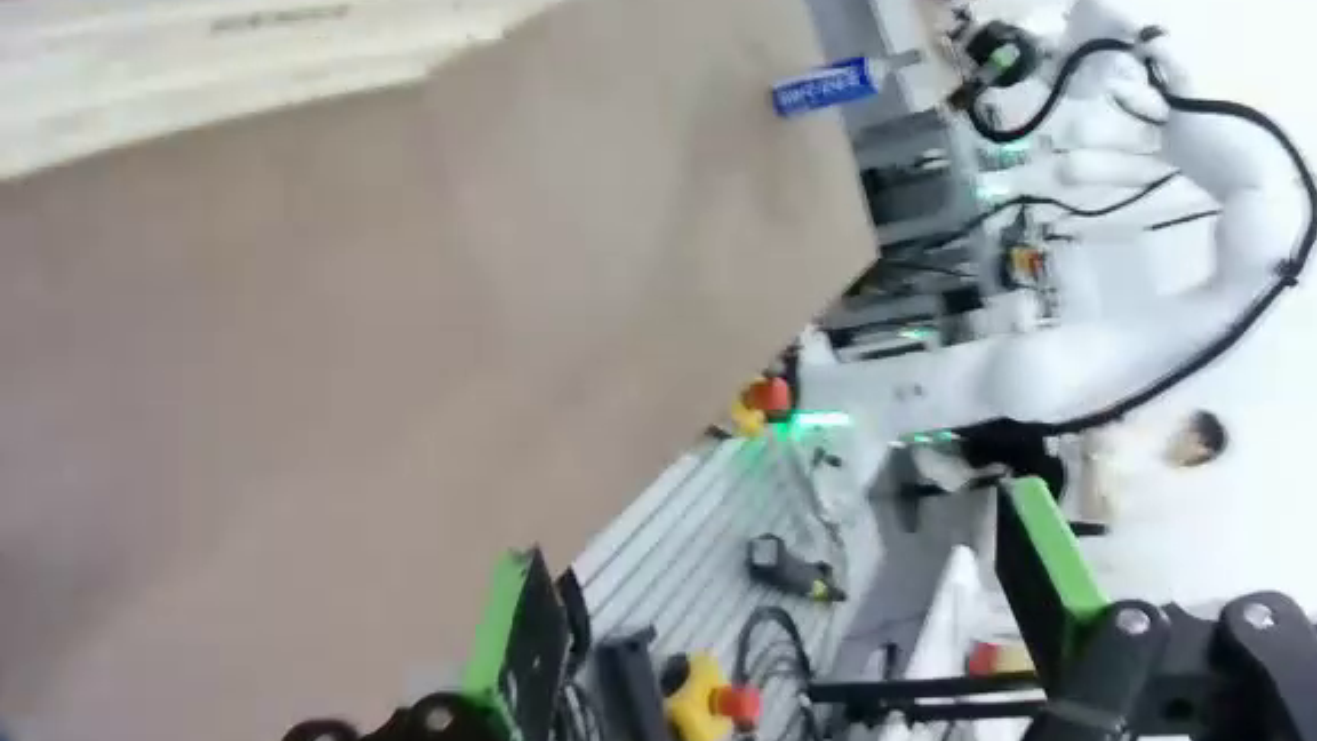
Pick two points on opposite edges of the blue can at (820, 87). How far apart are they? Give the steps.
Real size ~ 12.9 cm
Edges: (774, 101), (873, 73)
Apparent size = sqrt((873 - 774)**2 + (101 - 73)**2) = 103 px
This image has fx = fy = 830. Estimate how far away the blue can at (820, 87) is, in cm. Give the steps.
Distance from the camera = focal length * real size / apparent size = 830 * 12.9 / 103 = 104.0 cm
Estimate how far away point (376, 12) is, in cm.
32.9
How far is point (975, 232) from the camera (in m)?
2.727
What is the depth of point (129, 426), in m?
0.310
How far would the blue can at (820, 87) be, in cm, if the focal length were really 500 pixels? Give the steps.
Distance from the camera = focal length * real size / apparent size = 500 * 12.9 / 103 = 62.6 cm
